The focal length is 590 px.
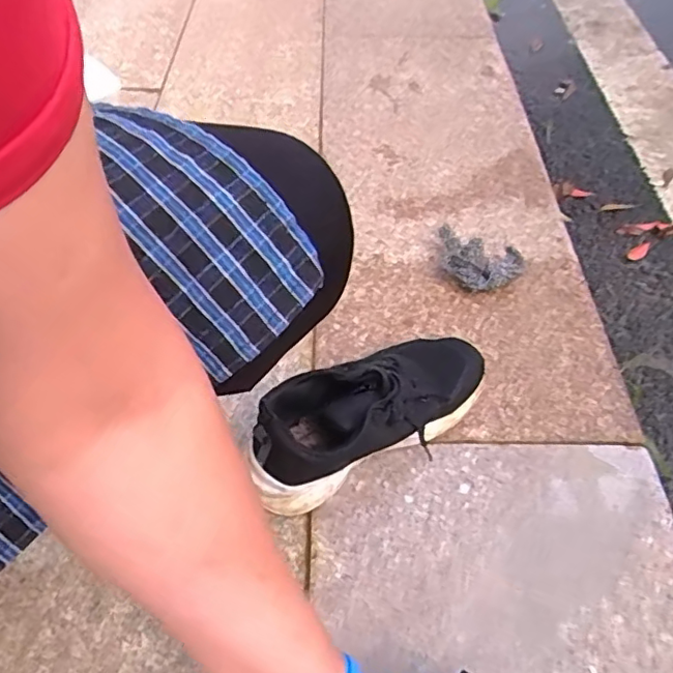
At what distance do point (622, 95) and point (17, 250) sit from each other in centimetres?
111.8

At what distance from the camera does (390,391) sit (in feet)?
1.638

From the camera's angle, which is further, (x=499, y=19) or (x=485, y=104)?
(x=499, y=19)

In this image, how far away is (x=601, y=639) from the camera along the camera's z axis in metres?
0.448

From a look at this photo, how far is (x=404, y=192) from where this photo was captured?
2.583ft

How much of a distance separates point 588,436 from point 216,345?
16.28 inches

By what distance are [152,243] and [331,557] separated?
1.062 ft

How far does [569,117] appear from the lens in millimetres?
1015

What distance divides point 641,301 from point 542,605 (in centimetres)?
44.3

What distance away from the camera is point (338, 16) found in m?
1.194

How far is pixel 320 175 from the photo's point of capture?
321 mm

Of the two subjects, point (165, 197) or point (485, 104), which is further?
point (485, 104)

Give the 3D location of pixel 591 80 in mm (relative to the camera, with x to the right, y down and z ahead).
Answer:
(461, -462, 1066)

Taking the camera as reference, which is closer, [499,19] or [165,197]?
[165,197]

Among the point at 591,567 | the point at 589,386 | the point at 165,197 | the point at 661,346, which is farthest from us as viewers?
the point at 661,346

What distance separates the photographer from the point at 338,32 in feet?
3.762

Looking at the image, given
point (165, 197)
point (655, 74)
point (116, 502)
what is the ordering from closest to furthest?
point (116, 502)
point (165, 197)
point (655, 74)

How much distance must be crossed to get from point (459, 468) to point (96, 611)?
31.8 centimetres

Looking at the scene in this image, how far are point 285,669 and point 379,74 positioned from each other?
918mm

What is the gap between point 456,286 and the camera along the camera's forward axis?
0.674m

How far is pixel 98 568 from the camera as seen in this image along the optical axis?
0.846 ft

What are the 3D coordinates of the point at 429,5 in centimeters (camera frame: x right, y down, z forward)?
(18.4, -65.5, 117.1)

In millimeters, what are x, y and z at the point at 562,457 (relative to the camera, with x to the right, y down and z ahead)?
(208, 111, 543)
